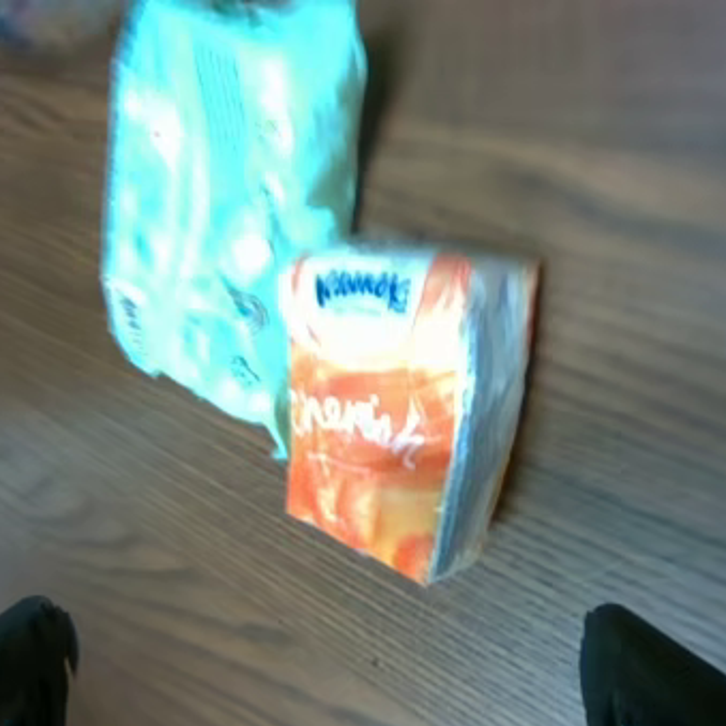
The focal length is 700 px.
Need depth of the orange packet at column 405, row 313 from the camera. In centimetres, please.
roughly 14.8 centimetres
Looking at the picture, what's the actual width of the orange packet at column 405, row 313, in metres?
roughly 0.055 metres
